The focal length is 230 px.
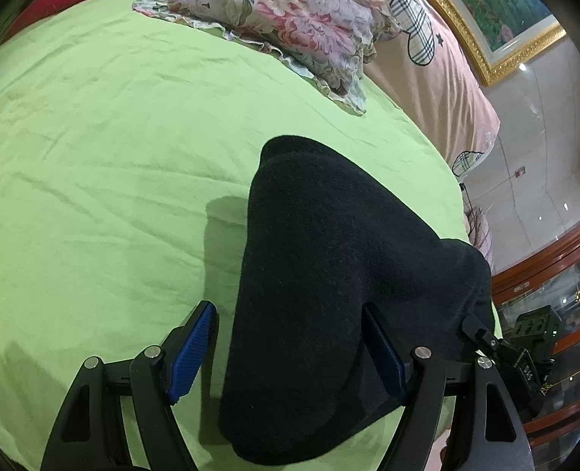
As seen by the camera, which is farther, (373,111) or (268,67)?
(373,111)

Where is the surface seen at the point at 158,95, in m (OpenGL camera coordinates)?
(-0.110, 0.120, -0.150)

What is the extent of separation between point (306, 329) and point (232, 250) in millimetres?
72

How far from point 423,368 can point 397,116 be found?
649 millimetres

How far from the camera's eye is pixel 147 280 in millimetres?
103

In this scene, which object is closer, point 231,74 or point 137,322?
point 137,322

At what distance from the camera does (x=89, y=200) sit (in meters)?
0.094

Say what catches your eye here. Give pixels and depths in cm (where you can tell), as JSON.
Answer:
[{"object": "flowery pillow", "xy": [292, 25]}, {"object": "green bed", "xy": [102, 177], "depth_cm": 10.3}]

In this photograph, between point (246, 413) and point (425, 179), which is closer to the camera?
point (246, 413)

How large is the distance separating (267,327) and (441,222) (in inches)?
21.32

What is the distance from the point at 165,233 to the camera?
11.9cm

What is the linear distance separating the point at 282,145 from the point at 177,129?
9.2 centimetres

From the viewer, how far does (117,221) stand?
10.3cm

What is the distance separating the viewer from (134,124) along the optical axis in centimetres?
12.8

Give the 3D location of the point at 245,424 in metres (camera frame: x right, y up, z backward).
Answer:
(-0.020, -0.085, -0.079)

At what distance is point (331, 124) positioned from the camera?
0.332m

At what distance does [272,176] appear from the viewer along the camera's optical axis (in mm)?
112

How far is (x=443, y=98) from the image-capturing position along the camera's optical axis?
1.722 feet
